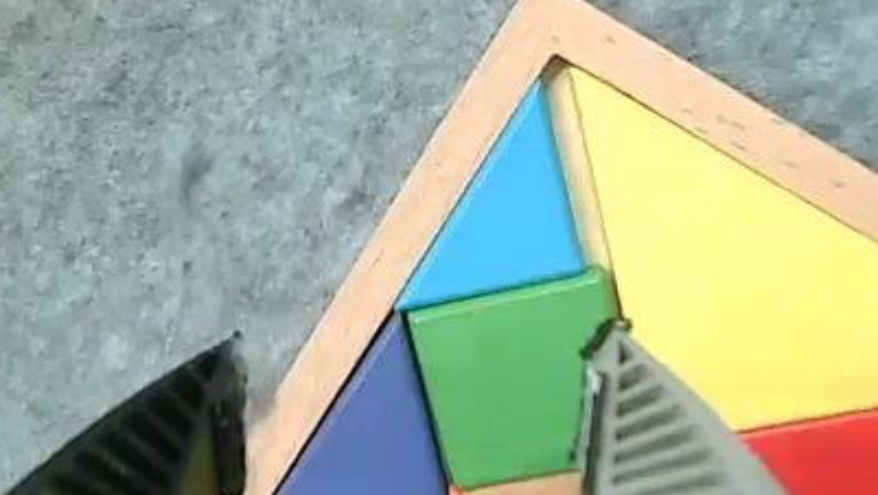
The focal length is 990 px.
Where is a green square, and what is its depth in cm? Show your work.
Pixel: (509, 377)
Edge pixels: (506, 291), (550, 474)
Size in pixels = √((550 - 506)² + (474 - 291)²) = 188 px
Physical size ≈ 3.5 cm
Depth = focal length · physical size / size in pixels = 990 · 3.5 / 188 = 18.4 cm
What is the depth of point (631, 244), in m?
0.170
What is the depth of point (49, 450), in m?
0.210
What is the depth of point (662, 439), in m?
0.104
